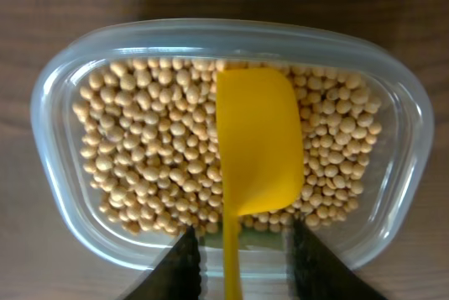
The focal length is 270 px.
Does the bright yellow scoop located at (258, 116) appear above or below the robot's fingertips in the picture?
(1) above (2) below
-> 1
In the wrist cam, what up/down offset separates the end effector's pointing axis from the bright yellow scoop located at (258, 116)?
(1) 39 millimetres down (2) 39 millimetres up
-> 2
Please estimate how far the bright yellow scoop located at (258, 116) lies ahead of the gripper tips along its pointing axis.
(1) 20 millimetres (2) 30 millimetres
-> 2
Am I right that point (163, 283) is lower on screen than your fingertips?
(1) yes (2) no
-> 1
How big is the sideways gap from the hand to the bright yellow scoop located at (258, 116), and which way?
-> 8 millimetres right
